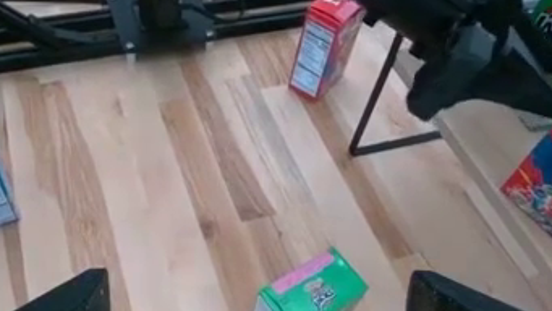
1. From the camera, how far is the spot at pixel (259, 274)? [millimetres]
It's 518 millimetres away.
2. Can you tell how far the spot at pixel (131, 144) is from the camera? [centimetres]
60 centimetres, roughly.
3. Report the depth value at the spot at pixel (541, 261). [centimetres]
I'd estimate 40 centimetres.
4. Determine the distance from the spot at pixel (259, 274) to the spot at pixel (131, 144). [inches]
They're about 9 inches apart.
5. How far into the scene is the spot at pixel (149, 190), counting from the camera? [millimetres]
Approximately 562 millimetres.
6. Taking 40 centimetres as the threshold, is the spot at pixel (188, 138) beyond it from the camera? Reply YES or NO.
YES
